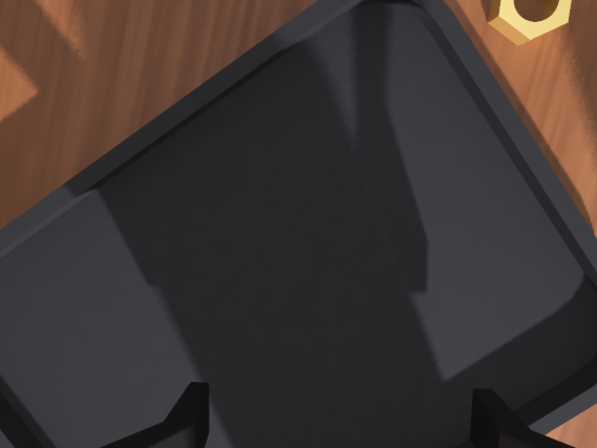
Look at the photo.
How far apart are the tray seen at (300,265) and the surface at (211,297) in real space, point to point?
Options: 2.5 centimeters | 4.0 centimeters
2.5 centimeters
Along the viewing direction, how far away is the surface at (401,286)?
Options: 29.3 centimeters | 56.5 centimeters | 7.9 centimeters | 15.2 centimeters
15.2 centimeters
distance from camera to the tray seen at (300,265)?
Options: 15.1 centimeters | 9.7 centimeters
15.1 centimeters
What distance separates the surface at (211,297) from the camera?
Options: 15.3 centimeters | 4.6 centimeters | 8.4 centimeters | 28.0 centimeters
15.3 centimeters
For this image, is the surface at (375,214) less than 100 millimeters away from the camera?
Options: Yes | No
No
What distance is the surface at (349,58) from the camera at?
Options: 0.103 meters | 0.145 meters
0.145 meters
